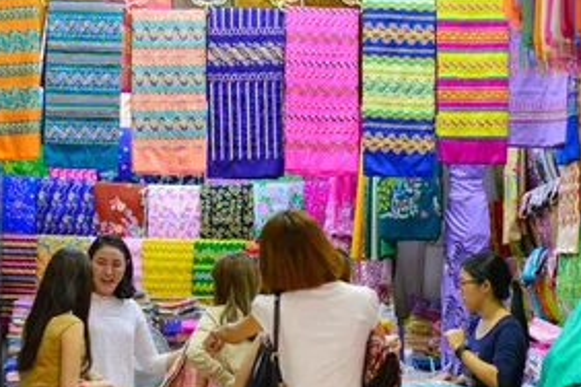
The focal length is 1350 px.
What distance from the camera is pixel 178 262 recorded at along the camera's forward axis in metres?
10.1

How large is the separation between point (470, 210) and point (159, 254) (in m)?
2.31

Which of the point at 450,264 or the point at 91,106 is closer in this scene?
the point at 91,106

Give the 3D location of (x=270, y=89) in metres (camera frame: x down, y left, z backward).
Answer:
(-0.51, 0.10, -6.66)

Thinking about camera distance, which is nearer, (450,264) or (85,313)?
(85,313)

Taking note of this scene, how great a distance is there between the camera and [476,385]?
21.2ft

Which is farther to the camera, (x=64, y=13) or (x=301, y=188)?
(x=301, y=188)

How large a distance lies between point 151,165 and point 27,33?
90 centimetres

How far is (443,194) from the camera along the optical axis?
9.95 m

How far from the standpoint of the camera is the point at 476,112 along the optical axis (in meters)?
6.67

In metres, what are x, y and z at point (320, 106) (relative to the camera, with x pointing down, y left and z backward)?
(-0.43, -0.15, -6.64)

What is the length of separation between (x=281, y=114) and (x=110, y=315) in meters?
2.05

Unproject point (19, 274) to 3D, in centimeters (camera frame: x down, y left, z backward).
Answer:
(62, 206, -1031)

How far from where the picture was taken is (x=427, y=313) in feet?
34.7

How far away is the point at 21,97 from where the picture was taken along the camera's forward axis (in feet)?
22.0

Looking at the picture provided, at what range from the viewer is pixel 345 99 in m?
6.65

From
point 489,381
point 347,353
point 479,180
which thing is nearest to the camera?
point 347,353

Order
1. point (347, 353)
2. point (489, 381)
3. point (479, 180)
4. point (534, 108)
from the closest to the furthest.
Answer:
point (347, 353)
point (489, 381)
point (534, 108)
point (479, 180)

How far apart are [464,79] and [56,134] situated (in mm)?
2028

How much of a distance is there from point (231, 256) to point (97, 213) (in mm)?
3197

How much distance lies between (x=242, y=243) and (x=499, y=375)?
422 cm

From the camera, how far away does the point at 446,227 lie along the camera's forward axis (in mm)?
9841

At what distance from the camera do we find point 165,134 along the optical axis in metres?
6.76
